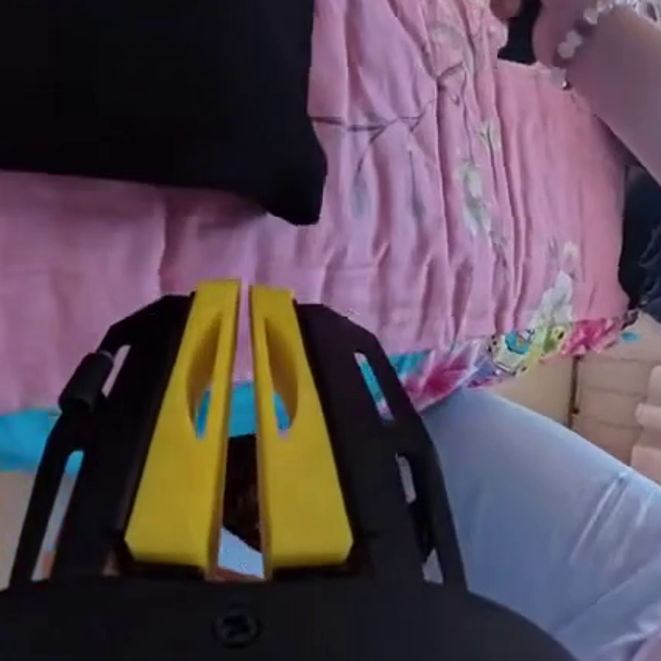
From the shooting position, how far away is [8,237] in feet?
0.60

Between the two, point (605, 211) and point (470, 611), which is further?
point (605, 211)

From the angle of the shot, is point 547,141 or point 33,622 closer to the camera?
point 33,622

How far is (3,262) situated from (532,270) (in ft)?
1.65

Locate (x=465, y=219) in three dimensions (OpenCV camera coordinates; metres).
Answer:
(0.128, -0.101, 0.397)

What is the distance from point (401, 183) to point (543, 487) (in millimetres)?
311

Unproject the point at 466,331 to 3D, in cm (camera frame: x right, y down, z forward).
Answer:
(13.3, 0.2, 42.3)

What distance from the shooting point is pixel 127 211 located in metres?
0.22

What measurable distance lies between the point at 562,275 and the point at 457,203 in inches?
9.49

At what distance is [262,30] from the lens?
9.02 inches

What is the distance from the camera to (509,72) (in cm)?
44.7

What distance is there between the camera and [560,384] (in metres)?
2.08

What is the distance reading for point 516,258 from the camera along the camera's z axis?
18.00 inches

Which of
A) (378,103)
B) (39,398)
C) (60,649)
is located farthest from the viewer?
(378,103)

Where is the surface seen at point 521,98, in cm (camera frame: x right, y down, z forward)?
(24.0, -26.7, 46.3)

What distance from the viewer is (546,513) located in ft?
1.22

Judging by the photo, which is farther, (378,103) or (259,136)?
(378,103)

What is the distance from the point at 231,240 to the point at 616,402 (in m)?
2.32

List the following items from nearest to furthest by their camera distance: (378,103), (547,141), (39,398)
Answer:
1. (39,398)
2. (378,103)
3. (547,141)

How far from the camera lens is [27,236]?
0.19 metres

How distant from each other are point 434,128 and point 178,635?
15.93 inches

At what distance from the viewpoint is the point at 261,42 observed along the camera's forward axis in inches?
9.03

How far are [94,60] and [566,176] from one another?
0.57m
